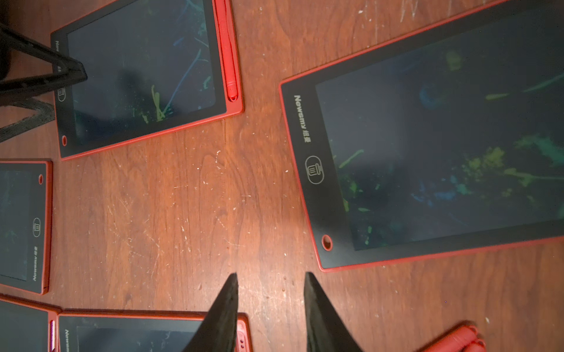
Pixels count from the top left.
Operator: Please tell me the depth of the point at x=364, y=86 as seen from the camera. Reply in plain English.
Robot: The z-distance from the camera to the point at x=364, y=86 is 146 mm.
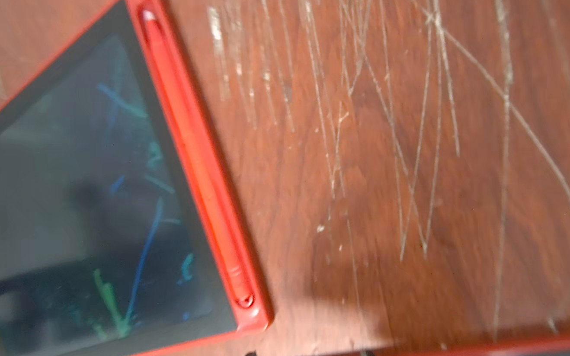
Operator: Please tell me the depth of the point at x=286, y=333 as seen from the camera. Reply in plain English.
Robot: The z-distance from the camera to the point at x=286, y=333 is 110 mm.
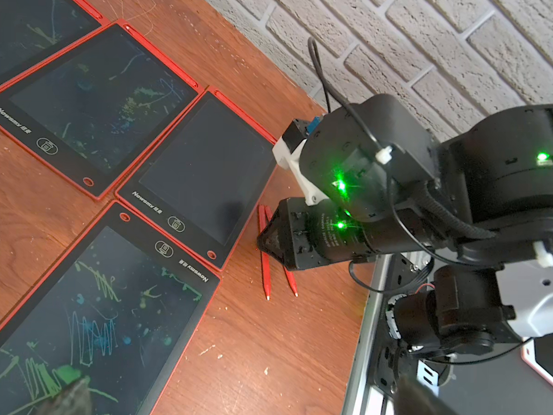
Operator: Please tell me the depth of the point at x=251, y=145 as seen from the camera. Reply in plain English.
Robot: The z-distance from the camera to the point at x=251, y=145 is 438 mm.
